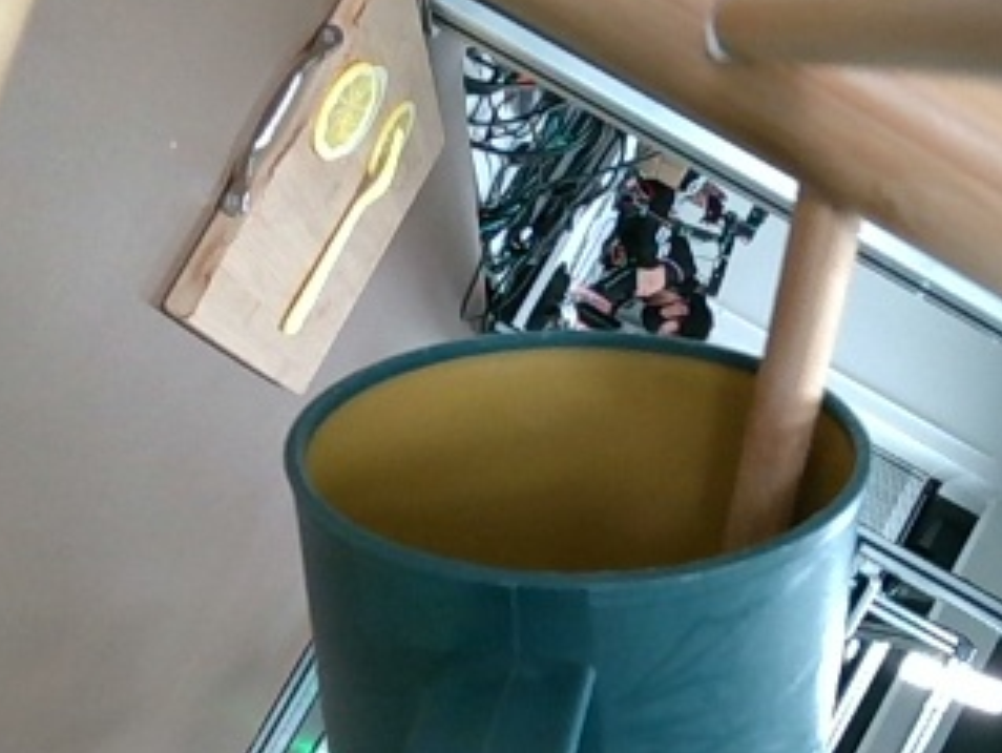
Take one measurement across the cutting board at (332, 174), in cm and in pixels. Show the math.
Real size ≈ 24.0 cm
Endpoints: (230, 352), (421, 22)
Size in pixels = sqrt((421 - 230)^2 + (352 - 22)^2) = 381 px
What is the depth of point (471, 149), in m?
1.18
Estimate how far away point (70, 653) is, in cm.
81.9
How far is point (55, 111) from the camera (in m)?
0.46
